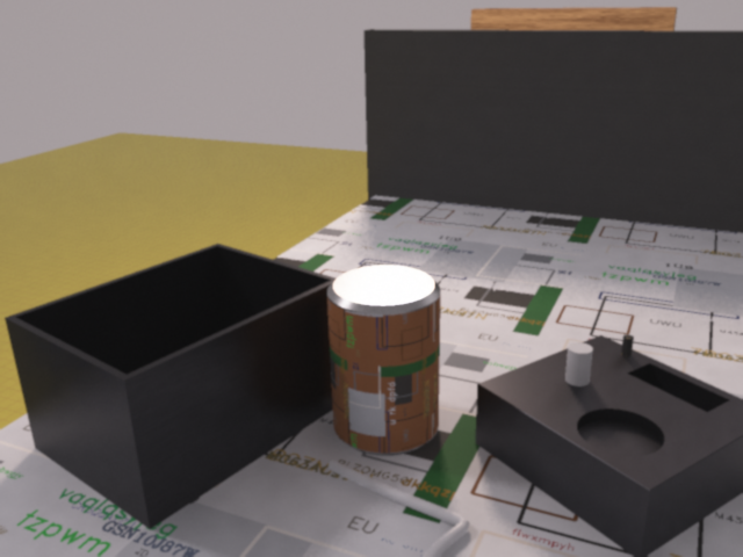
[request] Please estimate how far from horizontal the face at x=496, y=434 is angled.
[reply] Around 90°.
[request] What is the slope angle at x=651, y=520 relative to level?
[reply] Around 90°.
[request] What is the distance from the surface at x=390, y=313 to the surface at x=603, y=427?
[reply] Around 14.6 cm.
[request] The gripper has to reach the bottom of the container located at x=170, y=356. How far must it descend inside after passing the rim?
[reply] Around 9.5 cm.
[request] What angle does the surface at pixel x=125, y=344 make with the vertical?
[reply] Around 0°.
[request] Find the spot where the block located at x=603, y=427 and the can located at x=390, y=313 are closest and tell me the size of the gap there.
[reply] Around 2.7 cm.
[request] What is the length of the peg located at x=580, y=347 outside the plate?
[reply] Around 2.4 cm.
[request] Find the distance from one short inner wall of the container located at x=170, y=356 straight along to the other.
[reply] Around 16.6 cm.
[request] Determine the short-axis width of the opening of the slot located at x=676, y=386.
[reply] Around 2.4 cm.
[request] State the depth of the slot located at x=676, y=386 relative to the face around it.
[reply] Around 1.4 cm.
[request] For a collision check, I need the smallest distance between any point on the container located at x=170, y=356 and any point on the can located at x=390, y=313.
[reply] Around 0.8 cm.
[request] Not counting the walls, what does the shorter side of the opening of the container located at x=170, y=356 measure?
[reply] Around 12.3 cm.
